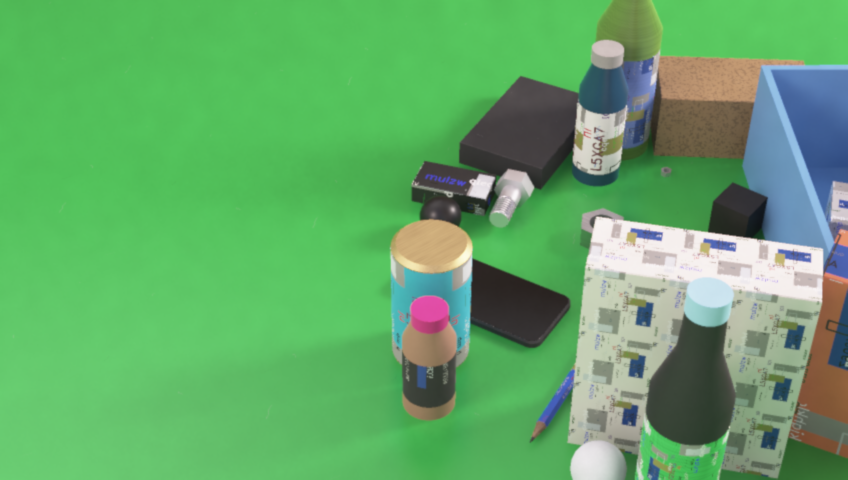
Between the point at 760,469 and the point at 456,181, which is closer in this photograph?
the point at 760,469

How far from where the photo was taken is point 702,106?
1366 millimetres

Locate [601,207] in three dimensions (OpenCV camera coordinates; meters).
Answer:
(0.173, -0.032, 1.343)

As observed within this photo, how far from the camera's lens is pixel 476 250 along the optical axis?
1.293 m

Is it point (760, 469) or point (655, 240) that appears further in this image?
point (760, 469)

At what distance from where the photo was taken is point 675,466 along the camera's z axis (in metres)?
0.971

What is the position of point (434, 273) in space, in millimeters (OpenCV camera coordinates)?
(8, 26, 1090)

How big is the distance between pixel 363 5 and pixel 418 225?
0.580 m

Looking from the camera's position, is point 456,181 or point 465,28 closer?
point 456,181

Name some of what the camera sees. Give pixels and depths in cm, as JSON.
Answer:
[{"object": "can", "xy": [431, 273], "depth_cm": 108.9}, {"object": "box", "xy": [455, 186], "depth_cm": 133.1}]

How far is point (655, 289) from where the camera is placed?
0.987 m

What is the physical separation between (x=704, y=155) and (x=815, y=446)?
392 mm

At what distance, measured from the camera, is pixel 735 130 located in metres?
1.382

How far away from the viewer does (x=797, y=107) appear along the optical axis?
4.402ft

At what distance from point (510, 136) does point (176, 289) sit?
37.2cm

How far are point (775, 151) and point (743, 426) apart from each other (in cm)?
32.1

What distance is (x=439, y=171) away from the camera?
1.350m

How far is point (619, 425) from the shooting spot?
42.61 inches
